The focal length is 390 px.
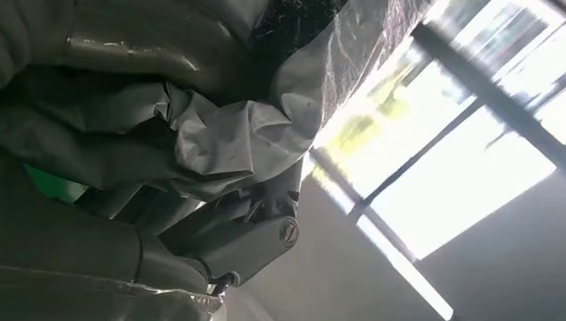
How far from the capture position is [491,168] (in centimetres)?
208.8

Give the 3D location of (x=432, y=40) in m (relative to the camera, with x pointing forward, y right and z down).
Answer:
(2.141, 0.818, -0.660)

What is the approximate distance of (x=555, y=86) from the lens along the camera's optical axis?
1993mm

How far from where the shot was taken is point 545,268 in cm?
198.8

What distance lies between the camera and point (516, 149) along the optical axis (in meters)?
2.050

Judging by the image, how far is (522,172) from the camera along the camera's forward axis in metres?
2.043

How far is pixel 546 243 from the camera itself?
1983mm

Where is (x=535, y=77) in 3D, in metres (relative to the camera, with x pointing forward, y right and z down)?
(2.023, 1.292, -0.428)

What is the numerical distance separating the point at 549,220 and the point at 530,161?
30.4cm

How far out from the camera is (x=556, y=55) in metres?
1.984

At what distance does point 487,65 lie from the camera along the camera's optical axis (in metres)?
2.090

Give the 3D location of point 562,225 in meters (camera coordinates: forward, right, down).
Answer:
(1.961, 1.378, 0.321)

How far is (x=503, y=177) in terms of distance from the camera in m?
2.071
